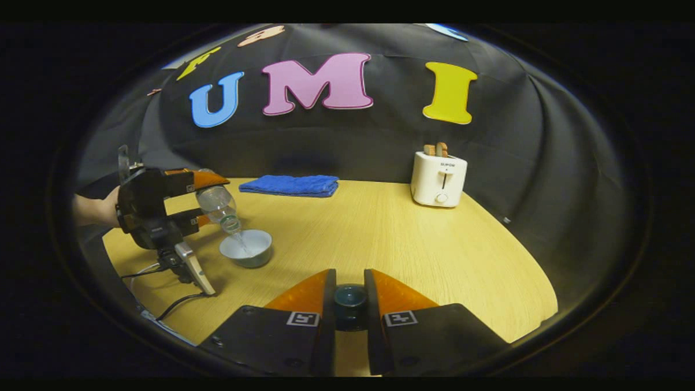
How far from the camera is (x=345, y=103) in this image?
0.457 m

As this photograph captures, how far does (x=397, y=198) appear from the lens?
47.8 centimetres

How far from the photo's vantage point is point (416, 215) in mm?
383

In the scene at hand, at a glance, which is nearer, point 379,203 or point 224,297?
point 224,297

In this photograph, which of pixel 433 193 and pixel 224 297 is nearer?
pixel 224 297

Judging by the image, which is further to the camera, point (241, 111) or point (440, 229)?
point (241, 111)

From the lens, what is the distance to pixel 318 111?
19.04 inches

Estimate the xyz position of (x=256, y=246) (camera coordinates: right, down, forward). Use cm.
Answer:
(-14.7, 8.8, 24.1)

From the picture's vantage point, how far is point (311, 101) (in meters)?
0.458

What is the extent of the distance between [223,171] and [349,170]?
1.998ft

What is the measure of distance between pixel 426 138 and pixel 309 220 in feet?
1.476

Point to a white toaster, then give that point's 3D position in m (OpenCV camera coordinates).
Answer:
[438, 178], at (0.220, -0.052, 0.381)

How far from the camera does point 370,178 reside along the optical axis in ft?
2.031

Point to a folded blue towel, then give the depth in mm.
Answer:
[290, 185], 554 mm

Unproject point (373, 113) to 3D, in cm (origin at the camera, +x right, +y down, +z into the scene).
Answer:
(7.7, -28.7, 47.1)

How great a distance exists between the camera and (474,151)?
46.1 cm

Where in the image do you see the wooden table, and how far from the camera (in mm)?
(411,246), 271 mm

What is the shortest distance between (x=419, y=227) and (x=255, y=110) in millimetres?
659

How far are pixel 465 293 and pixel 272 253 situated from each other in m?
0.303

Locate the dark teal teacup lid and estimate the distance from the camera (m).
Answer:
(349, 301), 0.092 m

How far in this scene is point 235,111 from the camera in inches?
18.67
